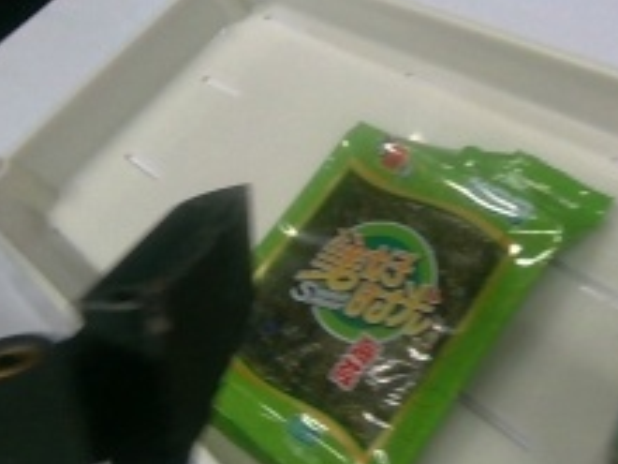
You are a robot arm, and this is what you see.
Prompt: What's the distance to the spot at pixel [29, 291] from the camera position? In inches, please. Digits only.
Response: 13.4

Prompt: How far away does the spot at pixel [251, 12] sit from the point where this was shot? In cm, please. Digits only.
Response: 38.2

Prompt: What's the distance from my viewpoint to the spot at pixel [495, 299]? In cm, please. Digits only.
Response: 21.3

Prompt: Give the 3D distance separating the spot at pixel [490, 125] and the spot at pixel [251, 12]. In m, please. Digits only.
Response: 0.181

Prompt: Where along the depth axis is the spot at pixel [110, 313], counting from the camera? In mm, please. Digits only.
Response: 70

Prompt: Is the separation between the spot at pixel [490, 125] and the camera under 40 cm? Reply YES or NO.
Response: YES.

